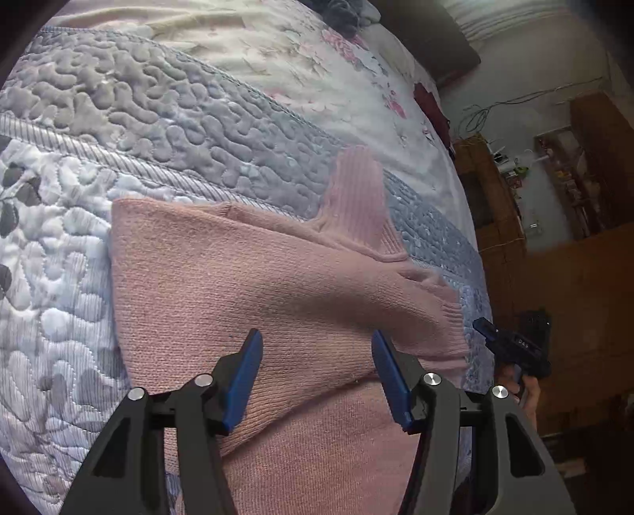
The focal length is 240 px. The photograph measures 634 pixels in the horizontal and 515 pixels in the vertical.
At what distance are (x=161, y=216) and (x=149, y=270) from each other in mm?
32

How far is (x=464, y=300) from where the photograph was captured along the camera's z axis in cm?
47.4

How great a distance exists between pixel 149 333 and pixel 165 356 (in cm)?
1.6

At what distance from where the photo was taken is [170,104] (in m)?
0.147

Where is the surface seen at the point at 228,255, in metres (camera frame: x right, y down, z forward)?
(-0.057, -0.009, 0.149)

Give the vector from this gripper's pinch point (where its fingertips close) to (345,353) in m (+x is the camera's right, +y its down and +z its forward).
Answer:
(0.025, 0.042, 0.077)

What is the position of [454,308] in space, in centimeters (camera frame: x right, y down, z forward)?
(23.7, 6.9, 37.0)

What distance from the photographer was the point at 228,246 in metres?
0.151

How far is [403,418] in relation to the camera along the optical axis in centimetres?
6.5

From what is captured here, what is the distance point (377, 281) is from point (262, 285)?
11.9 cm

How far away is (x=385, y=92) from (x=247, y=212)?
24.14 inches

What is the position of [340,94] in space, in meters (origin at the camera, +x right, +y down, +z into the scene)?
(0.041, -0.321, 0.363)

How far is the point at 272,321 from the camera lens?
0.164m

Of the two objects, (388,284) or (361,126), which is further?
(361,126)

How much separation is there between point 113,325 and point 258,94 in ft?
0.898

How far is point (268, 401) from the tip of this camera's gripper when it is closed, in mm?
68

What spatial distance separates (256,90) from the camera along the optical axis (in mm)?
225

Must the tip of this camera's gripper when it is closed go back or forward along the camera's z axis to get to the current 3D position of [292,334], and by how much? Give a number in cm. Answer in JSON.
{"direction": "forward", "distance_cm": 4.5}

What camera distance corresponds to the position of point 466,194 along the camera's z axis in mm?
1657

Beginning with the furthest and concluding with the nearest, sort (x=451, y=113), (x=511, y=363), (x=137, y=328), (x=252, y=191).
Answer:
(x=451, y=113) → (x=511, y=363) → (x=252, y=191) → (x=137, y=328)

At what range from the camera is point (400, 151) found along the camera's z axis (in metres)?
0.465

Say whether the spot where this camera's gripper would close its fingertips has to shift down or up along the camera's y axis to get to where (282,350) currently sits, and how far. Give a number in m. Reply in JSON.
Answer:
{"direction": "down", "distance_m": 0.024}

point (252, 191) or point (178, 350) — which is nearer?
point (178, 350)

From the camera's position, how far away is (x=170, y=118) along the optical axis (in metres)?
0.148

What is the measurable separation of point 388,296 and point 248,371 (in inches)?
7.07

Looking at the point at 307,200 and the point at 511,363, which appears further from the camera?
the point at 511,363

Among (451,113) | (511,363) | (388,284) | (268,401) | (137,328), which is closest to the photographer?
(137,328)
